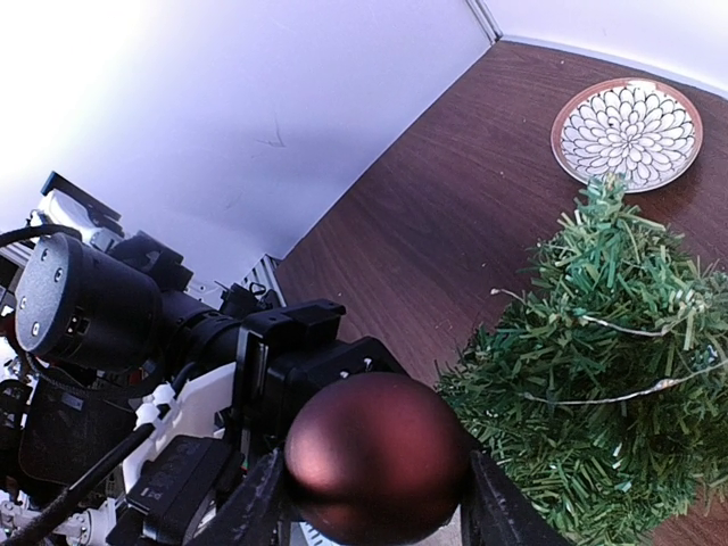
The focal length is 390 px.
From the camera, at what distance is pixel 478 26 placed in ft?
2.375

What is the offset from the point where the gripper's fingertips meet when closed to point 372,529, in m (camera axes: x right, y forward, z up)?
(-0.001, -0.018, -0.004)

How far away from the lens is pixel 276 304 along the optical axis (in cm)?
72.5

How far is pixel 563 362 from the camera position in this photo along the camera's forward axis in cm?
12.1

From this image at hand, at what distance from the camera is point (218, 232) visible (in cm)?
75.3

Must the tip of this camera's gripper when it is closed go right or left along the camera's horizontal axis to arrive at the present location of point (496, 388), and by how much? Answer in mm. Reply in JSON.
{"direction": "right", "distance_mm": 44}

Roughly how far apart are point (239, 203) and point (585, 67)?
69.4cm

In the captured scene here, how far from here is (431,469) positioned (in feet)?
0.255

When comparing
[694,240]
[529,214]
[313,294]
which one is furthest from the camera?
[313,294]

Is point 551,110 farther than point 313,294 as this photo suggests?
No

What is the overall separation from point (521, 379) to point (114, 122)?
727 mm

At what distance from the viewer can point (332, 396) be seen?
88mm

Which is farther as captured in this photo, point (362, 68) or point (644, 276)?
point (362, 68)

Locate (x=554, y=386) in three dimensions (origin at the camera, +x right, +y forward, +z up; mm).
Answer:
(66, 124, -42)

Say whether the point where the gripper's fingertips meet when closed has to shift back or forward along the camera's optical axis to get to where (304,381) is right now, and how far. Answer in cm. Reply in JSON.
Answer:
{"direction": "forward", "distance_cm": 4.9}

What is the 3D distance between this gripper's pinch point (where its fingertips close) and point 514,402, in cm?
6.1

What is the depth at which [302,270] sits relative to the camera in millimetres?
729

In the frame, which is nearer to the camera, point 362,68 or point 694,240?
point 694,240

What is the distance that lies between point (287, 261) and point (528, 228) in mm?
484

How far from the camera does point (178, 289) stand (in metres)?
0.238

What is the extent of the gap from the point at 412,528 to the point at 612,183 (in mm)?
113

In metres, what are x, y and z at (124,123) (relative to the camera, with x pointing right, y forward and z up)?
(-0.437, 0.558, 0.261)

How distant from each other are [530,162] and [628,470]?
474 millimetres

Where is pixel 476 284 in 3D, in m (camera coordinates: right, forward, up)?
(0.134, 0.475, -0.019)

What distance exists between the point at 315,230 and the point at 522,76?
0.498 m

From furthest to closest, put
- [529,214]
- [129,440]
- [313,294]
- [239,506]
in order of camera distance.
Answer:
[313,294] > [529,214] > [129,440] > [239,506]

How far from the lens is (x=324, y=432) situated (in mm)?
81
